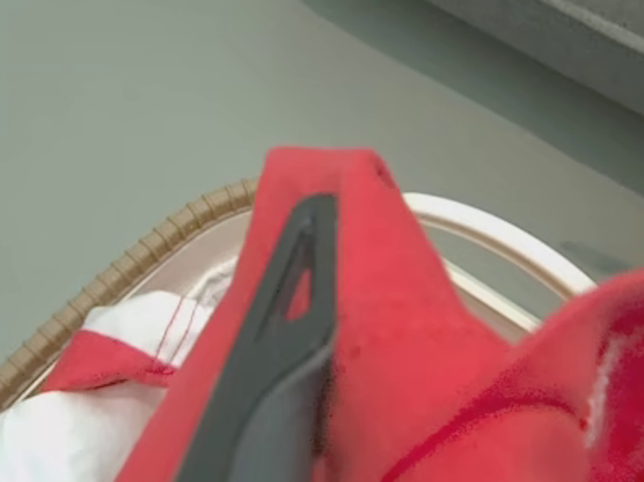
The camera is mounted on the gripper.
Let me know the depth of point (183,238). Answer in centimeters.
29.6 centimetres.

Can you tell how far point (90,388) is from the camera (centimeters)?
24.0 centimetres.

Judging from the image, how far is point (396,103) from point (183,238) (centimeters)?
25.2 centimetres.

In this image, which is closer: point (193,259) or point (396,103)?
Point (193,259).

